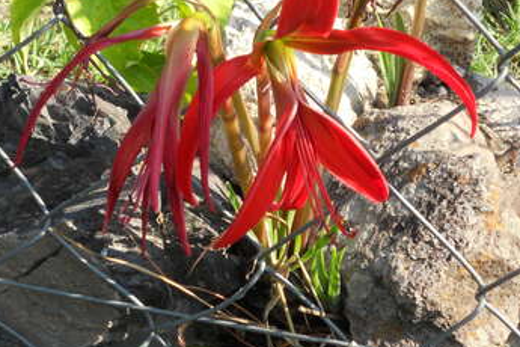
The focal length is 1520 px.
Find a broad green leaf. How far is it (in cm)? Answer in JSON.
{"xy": [107, 9], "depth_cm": 69.9}
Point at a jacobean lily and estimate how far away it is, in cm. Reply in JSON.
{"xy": [293, 107], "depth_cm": 55.0}
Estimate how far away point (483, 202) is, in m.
0.68
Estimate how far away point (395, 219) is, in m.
0.69
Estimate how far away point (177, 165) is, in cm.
54.9
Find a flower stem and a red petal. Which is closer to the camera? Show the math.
Flower stem: pixel (238, 132), depth ≈ 65.1 cm
Red petal: pixel (395, 49), depth ≈ 53.8 cm
Compare the depths: 53.8 < 65.1
Answer: red petal
